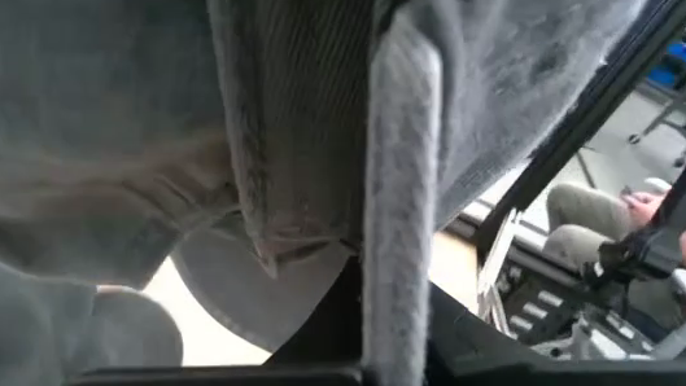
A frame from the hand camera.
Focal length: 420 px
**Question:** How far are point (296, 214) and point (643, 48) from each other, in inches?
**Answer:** 25.9

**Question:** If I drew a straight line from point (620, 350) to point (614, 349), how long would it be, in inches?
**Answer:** 0.8

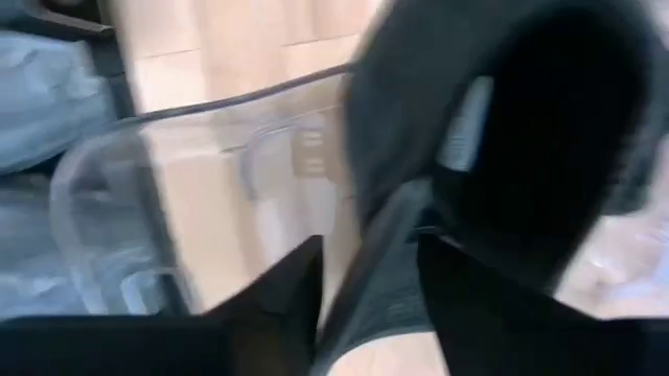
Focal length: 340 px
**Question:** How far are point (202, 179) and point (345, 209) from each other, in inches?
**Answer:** 3.5

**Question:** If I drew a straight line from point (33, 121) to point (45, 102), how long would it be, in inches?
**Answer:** 0.6

